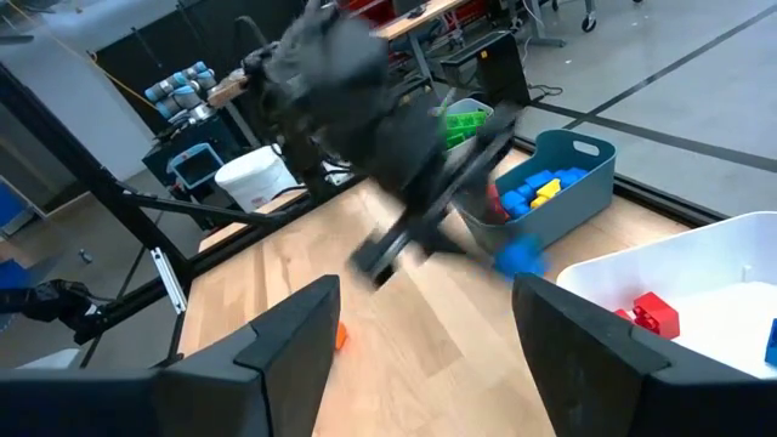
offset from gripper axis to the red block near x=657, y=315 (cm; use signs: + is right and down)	22.4, 14.3
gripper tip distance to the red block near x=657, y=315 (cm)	33.1
